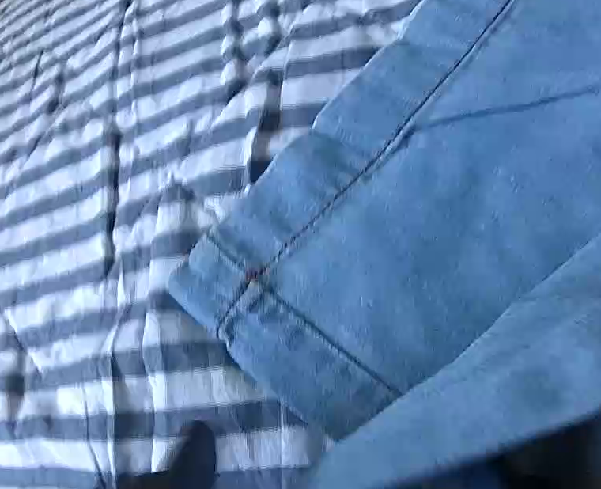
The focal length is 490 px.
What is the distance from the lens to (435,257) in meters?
0.145

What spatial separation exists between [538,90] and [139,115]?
17.6 centimetres

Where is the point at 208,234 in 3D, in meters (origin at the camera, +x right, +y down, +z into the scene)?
(-0.034, -0.004, 0.181)

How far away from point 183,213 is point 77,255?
0.059 metres

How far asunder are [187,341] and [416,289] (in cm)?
8.2

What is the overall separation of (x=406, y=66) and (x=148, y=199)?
0.387 ft

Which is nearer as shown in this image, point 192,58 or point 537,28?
point 537,28

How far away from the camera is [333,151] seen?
0.572ft

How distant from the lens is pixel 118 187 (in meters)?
0.212

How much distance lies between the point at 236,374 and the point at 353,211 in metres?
0.067

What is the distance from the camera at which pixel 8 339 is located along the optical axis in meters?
0.205

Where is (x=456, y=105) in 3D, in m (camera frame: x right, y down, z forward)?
(0.054, -0.050, 0.162)

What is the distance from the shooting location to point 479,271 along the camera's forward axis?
0.454 feet

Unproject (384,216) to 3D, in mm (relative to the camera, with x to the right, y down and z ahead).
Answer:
(27, -9, 158)

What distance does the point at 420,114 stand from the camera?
166 millimetres

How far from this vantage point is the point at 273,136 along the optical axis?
7.49 inches

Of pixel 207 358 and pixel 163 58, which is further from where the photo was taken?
pixel 163 58

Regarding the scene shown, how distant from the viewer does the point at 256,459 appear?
147 mm

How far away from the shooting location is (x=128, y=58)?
0.808 feet

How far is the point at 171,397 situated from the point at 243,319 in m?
0.039

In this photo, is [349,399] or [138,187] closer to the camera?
[349,399]
